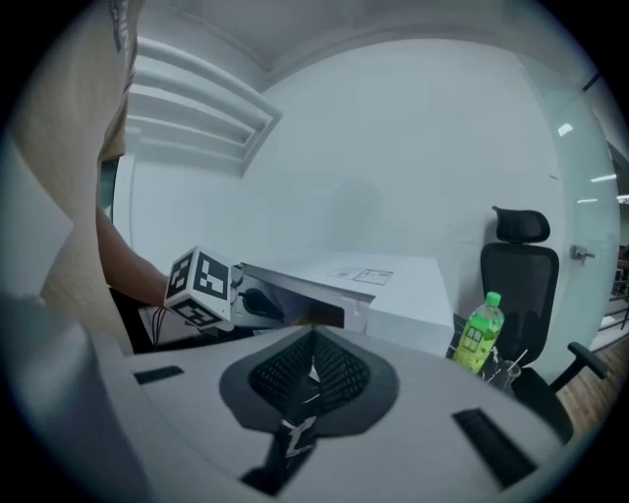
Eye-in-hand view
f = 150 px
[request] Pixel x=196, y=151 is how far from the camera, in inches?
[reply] 33.8
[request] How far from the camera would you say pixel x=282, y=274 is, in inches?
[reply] 10.5
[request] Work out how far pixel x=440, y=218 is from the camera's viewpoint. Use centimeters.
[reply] 58.3
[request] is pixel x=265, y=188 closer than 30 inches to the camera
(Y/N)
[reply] N
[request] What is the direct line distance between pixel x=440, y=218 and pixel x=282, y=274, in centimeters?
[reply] 76.0
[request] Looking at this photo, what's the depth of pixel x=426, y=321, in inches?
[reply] 4.0
